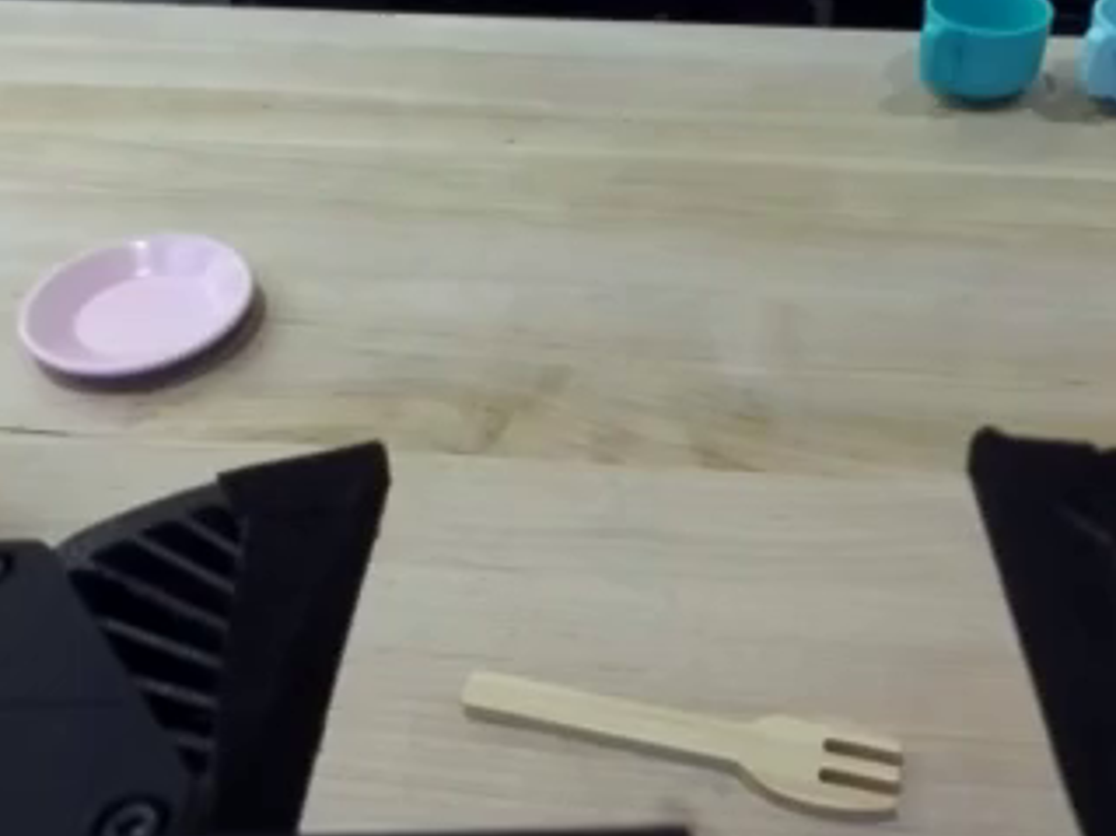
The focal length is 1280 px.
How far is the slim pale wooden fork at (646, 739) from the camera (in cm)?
32.5
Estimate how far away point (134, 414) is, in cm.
42.2
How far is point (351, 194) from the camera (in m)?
0.523
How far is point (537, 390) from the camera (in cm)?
43.2
